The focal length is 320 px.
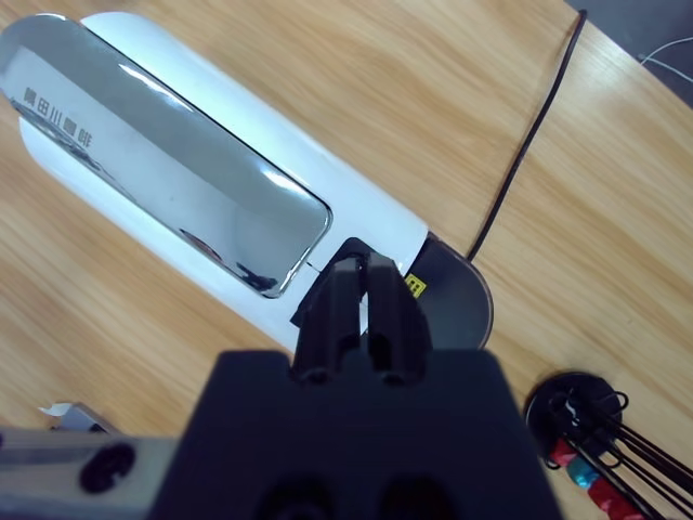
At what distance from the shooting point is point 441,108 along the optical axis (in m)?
0.345

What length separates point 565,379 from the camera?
0.355 meters

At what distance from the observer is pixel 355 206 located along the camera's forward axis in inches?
5.85

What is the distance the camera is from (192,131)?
0.464 ft

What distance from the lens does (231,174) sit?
14.1cm

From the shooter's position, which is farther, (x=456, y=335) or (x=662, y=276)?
(x=662, y=276)

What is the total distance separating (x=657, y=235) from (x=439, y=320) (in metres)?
0.332

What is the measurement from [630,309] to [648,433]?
0.153 metres

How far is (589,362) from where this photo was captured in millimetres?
361

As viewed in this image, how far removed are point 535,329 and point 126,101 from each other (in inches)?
15.71

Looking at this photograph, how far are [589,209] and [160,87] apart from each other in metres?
0.400

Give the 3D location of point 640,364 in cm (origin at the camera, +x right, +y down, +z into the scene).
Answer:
(32.4, 10.2, 36.0)

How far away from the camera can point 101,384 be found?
14.71 inches

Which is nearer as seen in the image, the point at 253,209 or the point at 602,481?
the point at 253,209

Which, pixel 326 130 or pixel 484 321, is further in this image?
pixel 326 130

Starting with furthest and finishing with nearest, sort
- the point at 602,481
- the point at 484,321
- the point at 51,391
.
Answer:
the point at 51,391 → the point at 602,481 → the point at 484,321

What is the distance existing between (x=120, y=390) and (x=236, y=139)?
1.230 feet

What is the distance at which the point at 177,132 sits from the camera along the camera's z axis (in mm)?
141

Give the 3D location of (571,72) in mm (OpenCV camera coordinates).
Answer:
(231, -218, 339)

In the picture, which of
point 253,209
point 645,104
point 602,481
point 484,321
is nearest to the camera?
point 253,209

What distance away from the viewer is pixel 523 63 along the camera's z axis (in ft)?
1.114

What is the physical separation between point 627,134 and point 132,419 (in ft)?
2.118

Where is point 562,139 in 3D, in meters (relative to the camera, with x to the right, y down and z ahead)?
(0.223, -0.147, 0.344)
